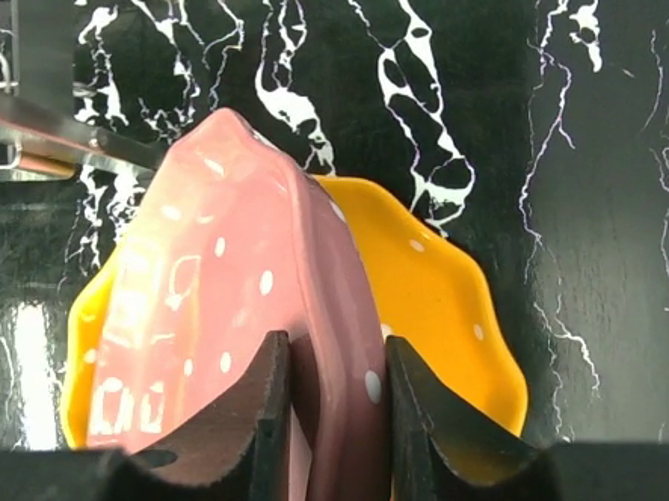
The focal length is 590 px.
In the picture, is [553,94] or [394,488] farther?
[553,94]

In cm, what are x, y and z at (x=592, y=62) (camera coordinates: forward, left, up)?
(23.7, -10.4, 7.6)

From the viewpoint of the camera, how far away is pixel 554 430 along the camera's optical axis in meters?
0.239

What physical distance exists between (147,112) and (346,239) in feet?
0.597

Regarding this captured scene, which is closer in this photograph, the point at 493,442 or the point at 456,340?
the point at 493,442

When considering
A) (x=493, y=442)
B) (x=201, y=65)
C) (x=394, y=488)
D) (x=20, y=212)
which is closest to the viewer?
(x=493, y=442)

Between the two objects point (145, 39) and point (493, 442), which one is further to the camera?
point (145, 39)

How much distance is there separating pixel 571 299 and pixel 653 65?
0.322 feet

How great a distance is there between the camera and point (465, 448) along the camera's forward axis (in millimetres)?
76

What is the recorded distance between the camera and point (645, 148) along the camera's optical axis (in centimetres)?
23.2

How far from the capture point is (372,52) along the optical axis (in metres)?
0.257

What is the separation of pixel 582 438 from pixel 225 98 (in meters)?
0.213

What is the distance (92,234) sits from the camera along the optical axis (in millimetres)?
286

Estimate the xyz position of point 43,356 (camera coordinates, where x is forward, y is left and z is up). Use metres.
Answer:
(0.292, 0.143, -0.053)

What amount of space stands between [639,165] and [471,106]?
0.233ft

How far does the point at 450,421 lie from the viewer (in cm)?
8.8

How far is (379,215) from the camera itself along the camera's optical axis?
20.9cm

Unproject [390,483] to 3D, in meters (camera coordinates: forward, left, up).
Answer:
(0.113, -0.011, -0.045)

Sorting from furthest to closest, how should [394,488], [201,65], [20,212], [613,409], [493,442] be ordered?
[20,212] > [201,65] > [613,409] > [394,488] > [493,442]

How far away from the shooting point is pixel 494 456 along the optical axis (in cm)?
7.2

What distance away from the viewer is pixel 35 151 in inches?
8.13

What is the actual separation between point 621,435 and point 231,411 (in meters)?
0.199

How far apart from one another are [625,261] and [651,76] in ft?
0.244
